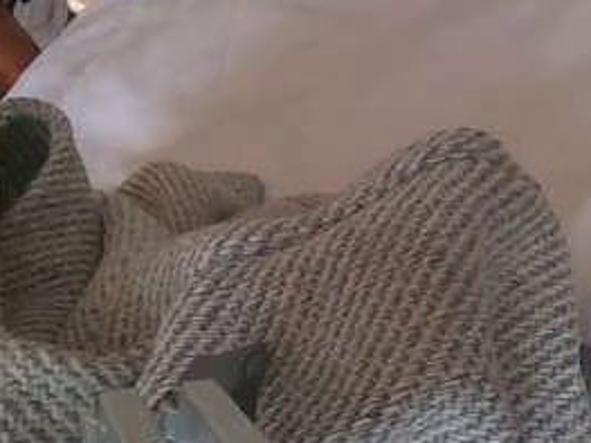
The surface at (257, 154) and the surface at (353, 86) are 6.9 cm apart.
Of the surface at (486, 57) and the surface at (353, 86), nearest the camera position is the surface at (486, 57).
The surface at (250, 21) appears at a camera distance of 71.2 cm.
